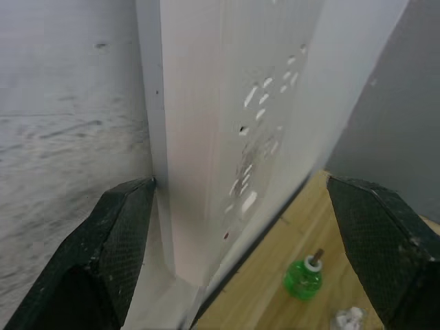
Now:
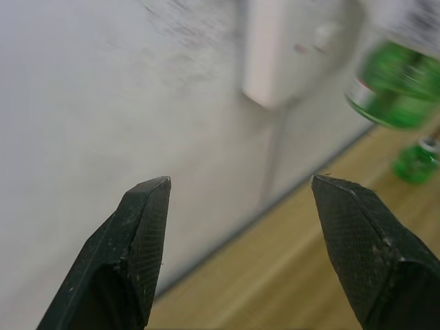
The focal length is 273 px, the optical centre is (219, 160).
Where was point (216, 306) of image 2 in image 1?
out of view
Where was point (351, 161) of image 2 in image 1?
[244, 278]
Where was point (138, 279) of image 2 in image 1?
on the gripper
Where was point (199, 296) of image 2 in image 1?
out of view
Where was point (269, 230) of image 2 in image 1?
out of view
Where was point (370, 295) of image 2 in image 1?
on the gripper
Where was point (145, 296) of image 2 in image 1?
on the gripper
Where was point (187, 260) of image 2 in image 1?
out of view
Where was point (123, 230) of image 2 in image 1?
on the gripper
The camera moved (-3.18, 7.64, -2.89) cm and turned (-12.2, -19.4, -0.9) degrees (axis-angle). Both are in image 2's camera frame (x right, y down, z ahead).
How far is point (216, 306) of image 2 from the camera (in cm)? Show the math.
In image 1: out of view, so can't triangulate
Estimated depth ≈ 25.0 cm
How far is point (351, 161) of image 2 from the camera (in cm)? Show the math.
In image 1: (244, 278)
Lens distortion: small
Corrected for the turn = (244, 278) rotated by (12.2, 19.4, 0.9) degrees = (338, 222)
Shift in y = 222 − 161 = 61 px
Pixels from centre = 222 − 160 = 62 px
Depth = (focal length × move down − pixels from centre × move ahead) ÷ shift = (273 × 7.64 − 62 × (-2.89)) ÷ 61 = (2085.72 − (-179.18)) ÷ 61 = 2264.9 ÷ 61 = 37.1 cm
